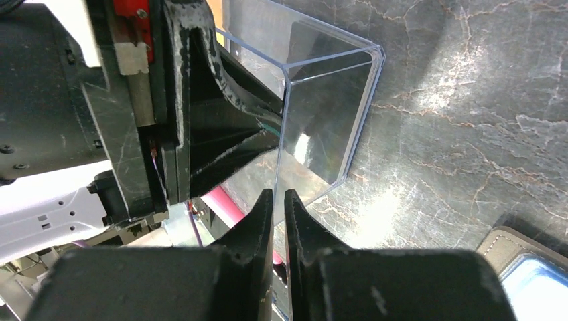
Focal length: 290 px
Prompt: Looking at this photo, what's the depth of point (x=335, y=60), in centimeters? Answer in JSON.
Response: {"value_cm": 14.5}

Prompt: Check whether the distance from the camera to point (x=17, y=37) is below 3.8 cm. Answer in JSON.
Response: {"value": false}

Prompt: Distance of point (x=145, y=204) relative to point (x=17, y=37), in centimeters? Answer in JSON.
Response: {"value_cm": 7.0}

